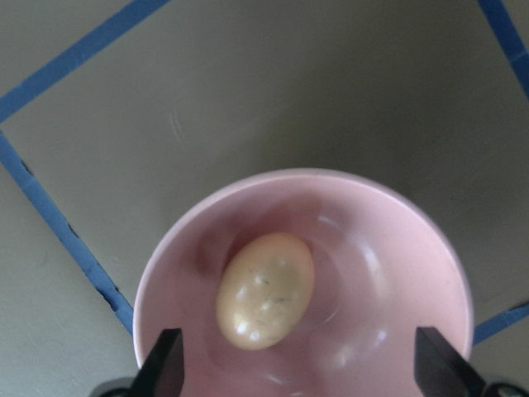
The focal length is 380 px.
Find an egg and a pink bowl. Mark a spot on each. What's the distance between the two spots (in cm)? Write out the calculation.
Egg: pixel (267, 283), depth ~ 17.7 cm
Pink bowl: pixel (390, 276), depth ~ 18.6 cm
Difference across the image ~ 6.0 cm
Depth difference = 18.6 - 17.7 = 0.9 cm
Straight-line distance = sqrt(difference across the image**2 + depth difference**2) = sqrt(6.0**2 + 0.9**2) = 6.1 cm
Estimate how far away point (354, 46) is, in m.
0.185
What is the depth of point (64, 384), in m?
0.219
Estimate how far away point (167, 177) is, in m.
0.196
